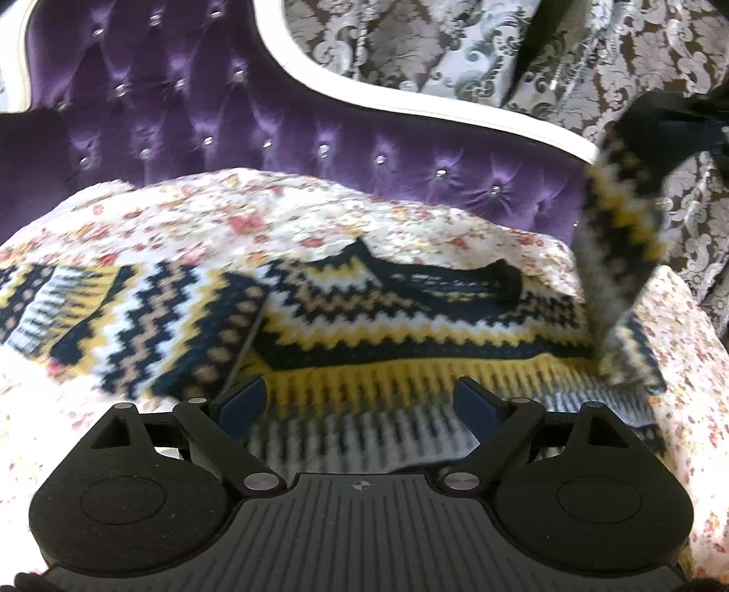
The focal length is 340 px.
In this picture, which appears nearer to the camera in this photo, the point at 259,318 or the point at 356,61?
the point at 259,318

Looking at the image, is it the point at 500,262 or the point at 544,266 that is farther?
the point at 544,266

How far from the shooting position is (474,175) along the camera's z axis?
0.485 meters

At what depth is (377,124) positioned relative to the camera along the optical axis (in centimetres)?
47.0

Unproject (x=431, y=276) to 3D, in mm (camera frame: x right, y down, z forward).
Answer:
(71, -28, 330)

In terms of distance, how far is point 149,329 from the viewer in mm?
194

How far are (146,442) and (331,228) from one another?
0.332 m

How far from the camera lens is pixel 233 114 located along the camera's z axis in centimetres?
43.5

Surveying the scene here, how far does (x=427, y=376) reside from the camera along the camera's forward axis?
0.744 ft

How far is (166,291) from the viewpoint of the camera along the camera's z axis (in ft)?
0.716

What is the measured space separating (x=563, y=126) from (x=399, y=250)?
0.417 metres

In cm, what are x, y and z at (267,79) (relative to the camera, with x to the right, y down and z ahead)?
(-14.1, -34.6, 42.5)

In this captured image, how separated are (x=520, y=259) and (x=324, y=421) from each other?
1.193ft

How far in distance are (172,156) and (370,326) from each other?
43.2 centimetres

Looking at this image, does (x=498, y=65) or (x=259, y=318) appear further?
(x=498, y=65)

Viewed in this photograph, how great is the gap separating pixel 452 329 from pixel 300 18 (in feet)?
1.700

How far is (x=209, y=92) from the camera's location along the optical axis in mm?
405

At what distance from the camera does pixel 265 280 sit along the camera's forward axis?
0.272 m

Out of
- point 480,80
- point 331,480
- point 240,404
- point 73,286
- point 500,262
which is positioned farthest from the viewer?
point 480,80

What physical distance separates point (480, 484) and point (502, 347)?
0.229 meters

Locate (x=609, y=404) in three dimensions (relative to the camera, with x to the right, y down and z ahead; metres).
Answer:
(0.219, 0.087, 0.230)

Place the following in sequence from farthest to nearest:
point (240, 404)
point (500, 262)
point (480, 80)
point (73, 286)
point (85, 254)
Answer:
point (480, 80), point (500, 262), point (85, 254), point (73, 286), point (240, 404)

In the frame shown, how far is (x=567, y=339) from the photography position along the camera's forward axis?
0.957 ft
